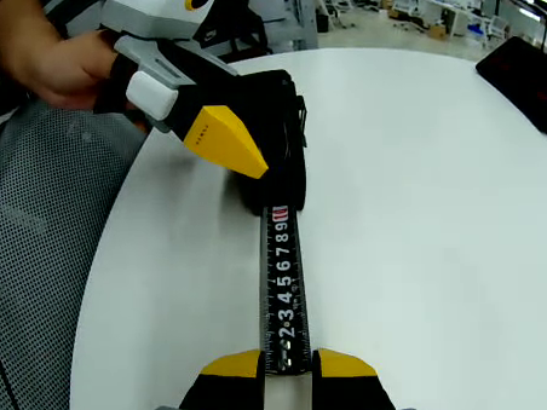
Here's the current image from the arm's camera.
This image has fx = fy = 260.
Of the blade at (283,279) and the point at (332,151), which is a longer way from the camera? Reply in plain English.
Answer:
Of the two, the blade at (283,279) and the point at (332,151), the farther is the point at (332,151).
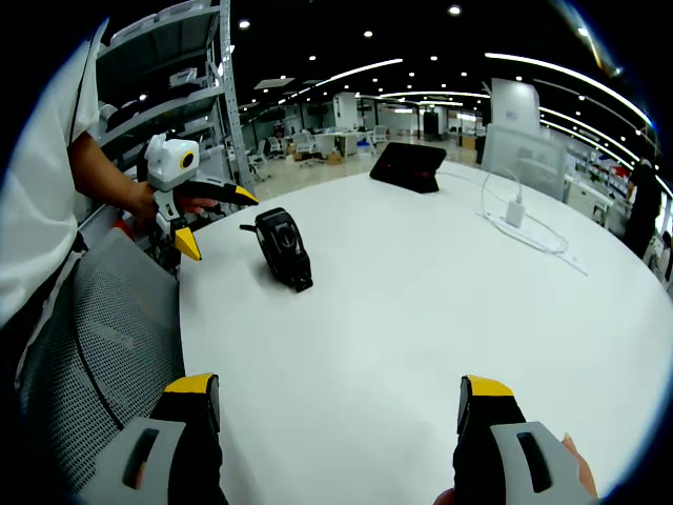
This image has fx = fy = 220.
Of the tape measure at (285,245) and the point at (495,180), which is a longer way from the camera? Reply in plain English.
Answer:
Of the two, the tape measure at (285,245) and the point at (495,180), the farther is the point at (495,180).
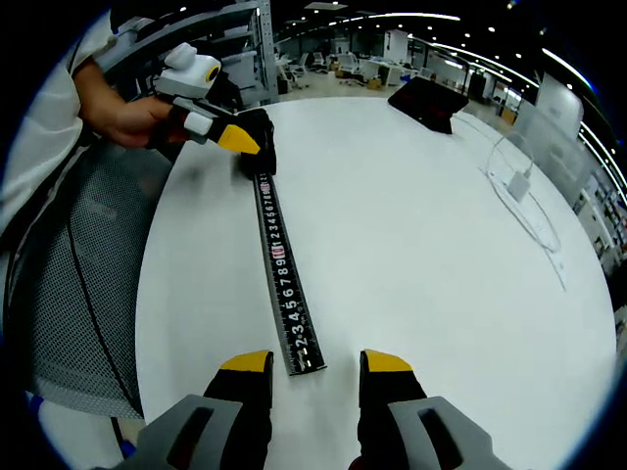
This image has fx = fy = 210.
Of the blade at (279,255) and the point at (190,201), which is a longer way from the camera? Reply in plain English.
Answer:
Of the two, the blade at (279,255) and the point at (190,201), the farther is the point at (190,201).
